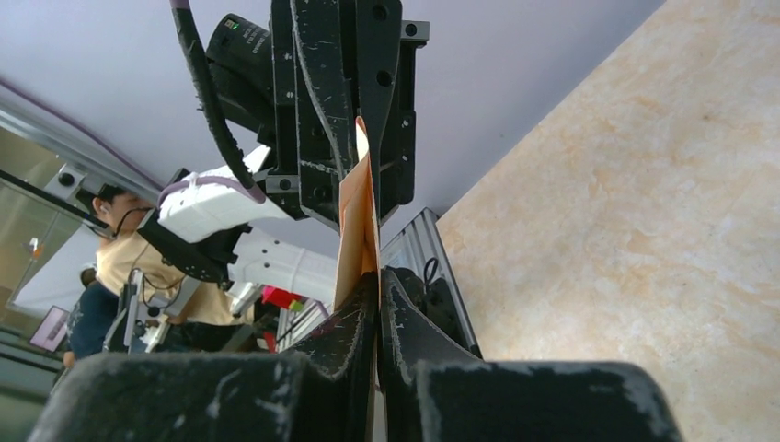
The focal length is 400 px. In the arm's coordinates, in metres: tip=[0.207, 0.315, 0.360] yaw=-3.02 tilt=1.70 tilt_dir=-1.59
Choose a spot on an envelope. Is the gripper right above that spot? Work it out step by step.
Envelope: at (359, 246)
Spot straight below the gripper: below the picture
Gap right in the picture ≈ 0.010 m
Gap up in the picture ≈ -0.003 m
Picture right, in the arm's axes = (cos(yaw), sin(yaw)) = (cos(-3.02), sin(-3.02)) = (-0.993, -0.121)
Picture up, in the arm's axes = (-sin(yaw), cos(yaw)) = (0.121, -0.993)
Move = gap right · picture right + gap up · picture up = 0.010 · (-0.993, -0.121) + (-0.003) · (0.121, -0.993) = (-0.010, 0.002) m
New position = tip + move = (0.207, 0.315) + (-0.010, 0.002) = (0.197, 0.317) m
Distance to move = √((-0.010)² + 0.002²) = 0.010 m
Lined up (within 0.02 m)? 0.010 < 0.02, so yes
